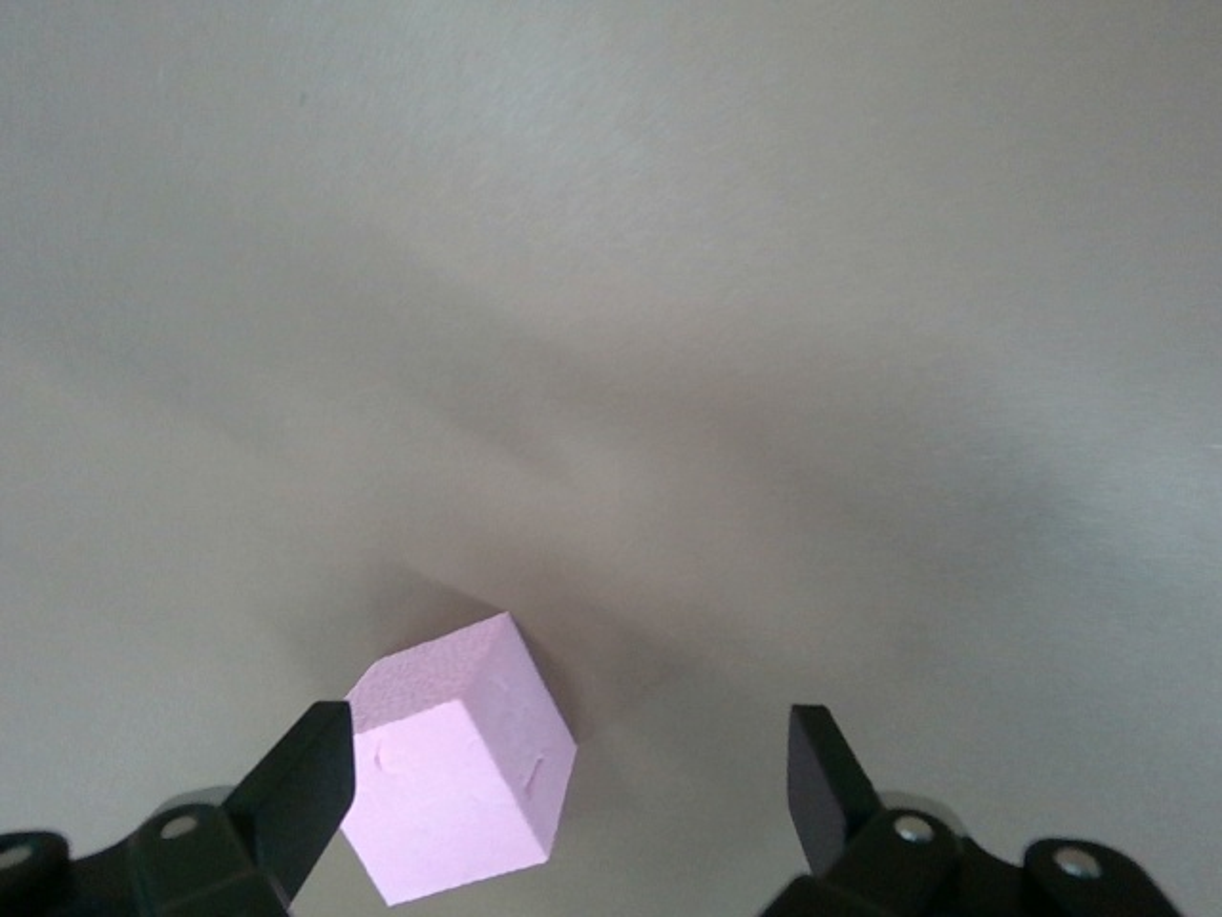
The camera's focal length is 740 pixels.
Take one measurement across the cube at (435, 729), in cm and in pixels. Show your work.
Real span ≈ 8.2 cm
Endpoints: (405, 649), (491, 876)
Span in the image = √((491 - 405)² + (876 - 649)²) = 243 px
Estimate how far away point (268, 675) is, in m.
0.292
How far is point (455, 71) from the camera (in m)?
0.228
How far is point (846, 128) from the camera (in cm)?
22.0
